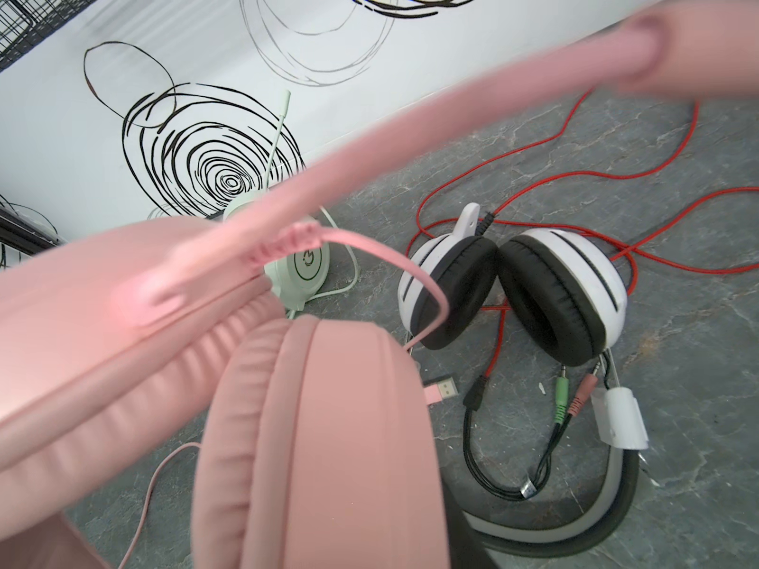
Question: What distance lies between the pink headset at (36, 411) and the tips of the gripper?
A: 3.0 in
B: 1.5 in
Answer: A

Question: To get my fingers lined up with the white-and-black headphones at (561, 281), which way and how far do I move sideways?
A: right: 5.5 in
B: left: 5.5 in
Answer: A

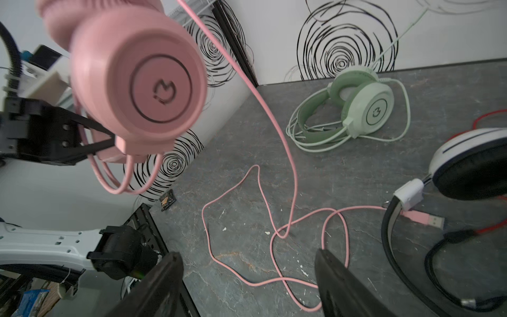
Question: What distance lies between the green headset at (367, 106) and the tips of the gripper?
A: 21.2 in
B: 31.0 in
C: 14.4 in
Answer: C

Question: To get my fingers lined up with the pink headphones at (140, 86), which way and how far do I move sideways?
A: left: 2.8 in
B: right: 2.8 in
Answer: A

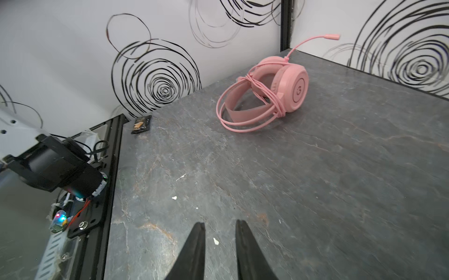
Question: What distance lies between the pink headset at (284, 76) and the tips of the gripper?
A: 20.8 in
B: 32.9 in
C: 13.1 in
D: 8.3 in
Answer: C

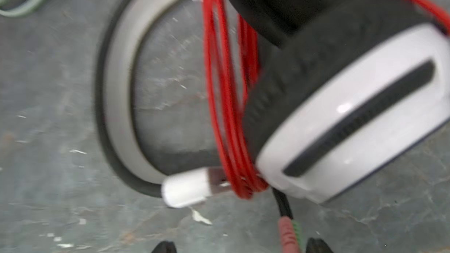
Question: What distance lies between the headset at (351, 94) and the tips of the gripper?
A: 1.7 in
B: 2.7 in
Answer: B

